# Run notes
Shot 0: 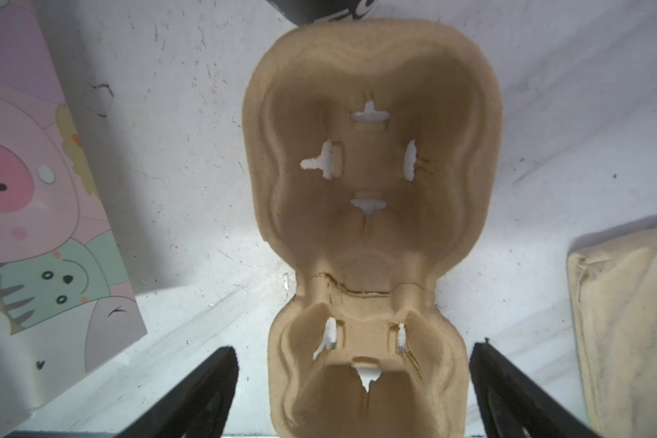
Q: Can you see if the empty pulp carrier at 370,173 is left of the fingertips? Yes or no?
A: No.
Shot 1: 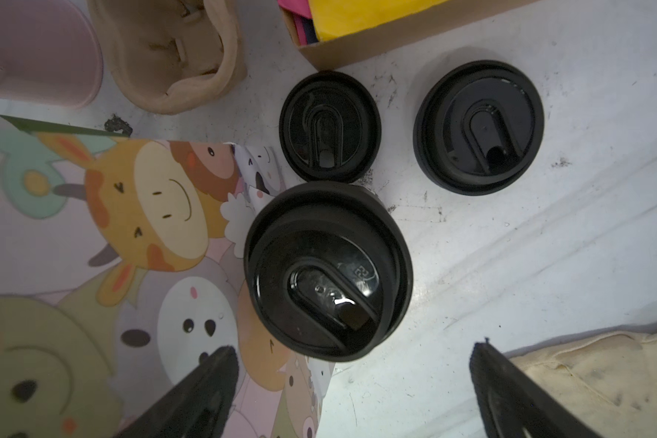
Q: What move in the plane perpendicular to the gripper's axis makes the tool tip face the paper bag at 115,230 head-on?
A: The planar move that aligns the end effector with the paper bag at 115,230 is 8 centimetres to the left and 4 centimetres up.
